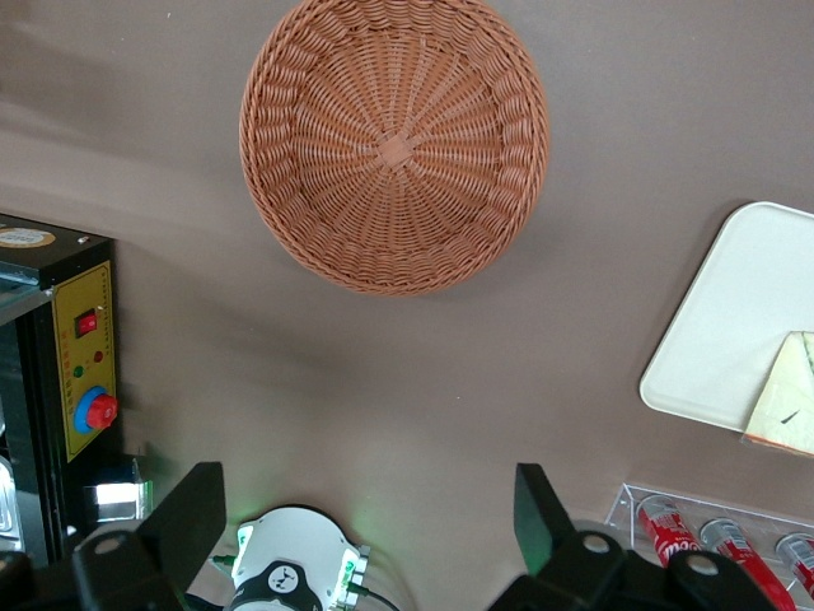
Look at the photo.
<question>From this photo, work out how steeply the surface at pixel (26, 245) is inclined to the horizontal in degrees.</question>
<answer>89</answer>
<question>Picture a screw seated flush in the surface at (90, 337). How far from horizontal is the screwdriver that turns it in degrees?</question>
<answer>2</answer>
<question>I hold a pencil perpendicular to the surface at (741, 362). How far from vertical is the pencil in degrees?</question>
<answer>1</answer>
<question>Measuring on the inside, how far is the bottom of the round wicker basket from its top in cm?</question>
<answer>4.4</answer>
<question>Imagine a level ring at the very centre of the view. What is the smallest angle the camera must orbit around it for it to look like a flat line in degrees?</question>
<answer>67</answer>
